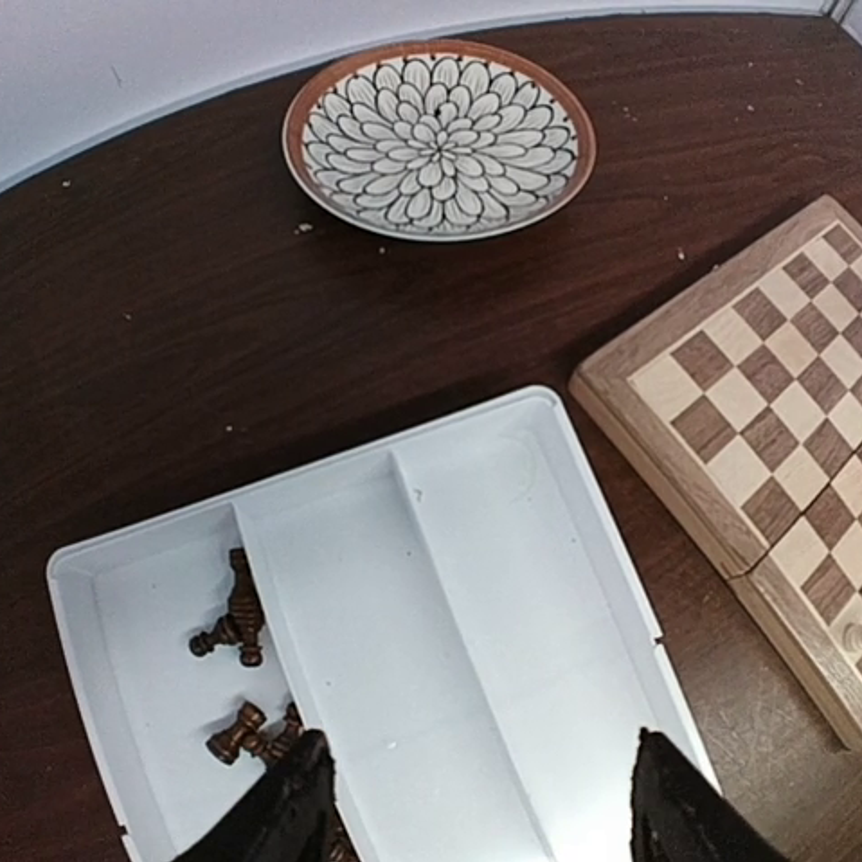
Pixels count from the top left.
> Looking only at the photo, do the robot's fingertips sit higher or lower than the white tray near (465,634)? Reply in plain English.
The robot's fingertips are lower in the photo.
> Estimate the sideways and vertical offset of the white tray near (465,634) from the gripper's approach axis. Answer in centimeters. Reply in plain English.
The in-plane displacement from the gripper axis to the white tray near (465,634) amounts to 1 cm left and 12 cm down.
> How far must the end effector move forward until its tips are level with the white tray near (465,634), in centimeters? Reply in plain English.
The remaining forward travel before the fingers are even with the white tray near (465,634) is 16 cm.
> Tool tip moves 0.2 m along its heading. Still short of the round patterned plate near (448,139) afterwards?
Yes
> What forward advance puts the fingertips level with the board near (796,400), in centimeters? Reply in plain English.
The axial distance from the jaws to the board near (796,400) is 25 cm.
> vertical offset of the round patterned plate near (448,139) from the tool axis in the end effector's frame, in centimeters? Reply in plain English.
For the arm to point straight at the round patterned plate near (448,139), its up/down shift in the gripper's own frame is 12 cm up.
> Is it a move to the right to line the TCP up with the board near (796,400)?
Yes
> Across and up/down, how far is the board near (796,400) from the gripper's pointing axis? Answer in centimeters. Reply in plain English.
In the tool frame, pointing the fingers straight at the board near (796,400) calls for a shift of 19 cm right and 2 cm down.
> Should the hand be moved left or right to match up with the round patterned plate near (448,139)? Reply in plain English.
Aligning the TCP with the round patterned plate near (448,139) requires a shift to the left.
